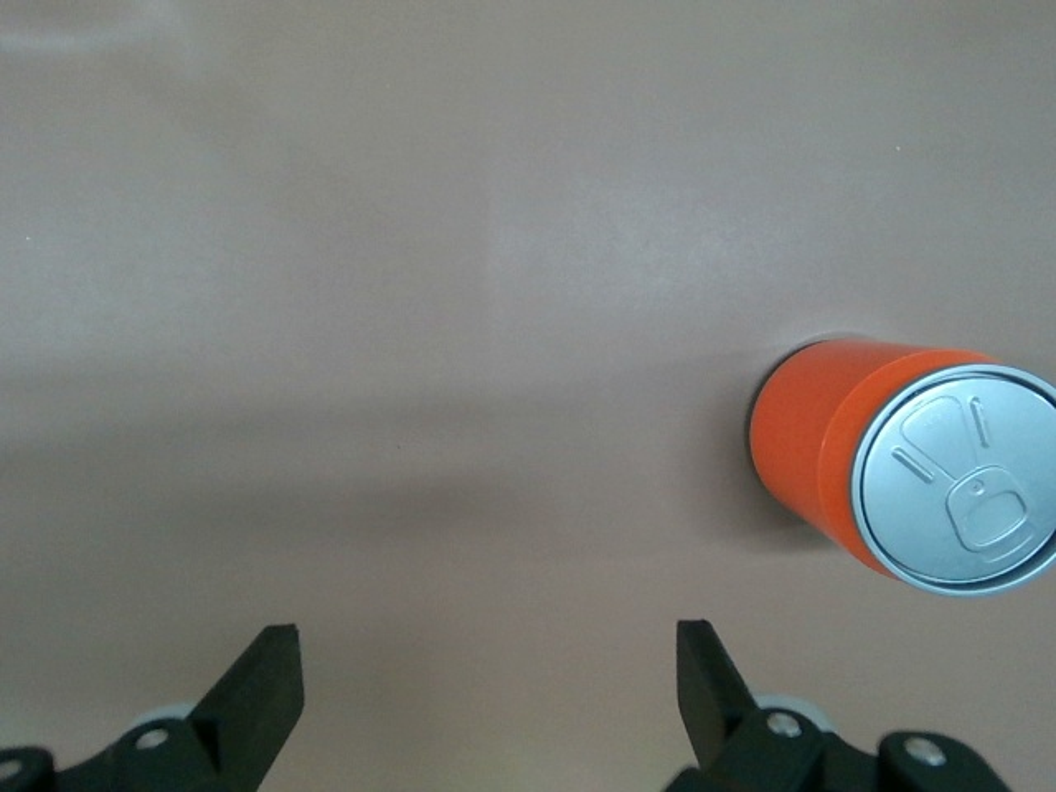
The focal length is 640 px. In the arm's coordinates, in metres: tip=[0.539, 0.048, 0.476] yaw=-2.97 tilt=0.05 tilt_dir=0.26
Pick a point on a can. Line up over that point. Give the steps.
Can: at (914, 452)
Spot straight below the gripper: (540, 401)
Error right in the picture ≈ 0.263 m
Error up in the picture ≈ -0.013 m
Picture right, in the arm's axes = (cos(yaw), sin(yaw)) = (cos(-2.97), sin(-2.97)) = (-0.985, -0.171)
Picture up, in the arm's axes = (-sin(yaw), cos(yaw)) = (0.171, -0.985)
Move = error right × picture right + error up × picture up = 0.263 × (-0.985, -0.171) + (-0.013) × (0.171, -0.985) = (-0.261, -0.032) m
New position = tip + move = (0.539, 0.048) + (-0.261, -0.032) = (0.278, 0.016) m
Length of the move = √((-0.261)² + (-0.032)²) = 0.263 m
Lined up to begin with (within 0.02 m)? 0.263 ≥ 0.02, so no
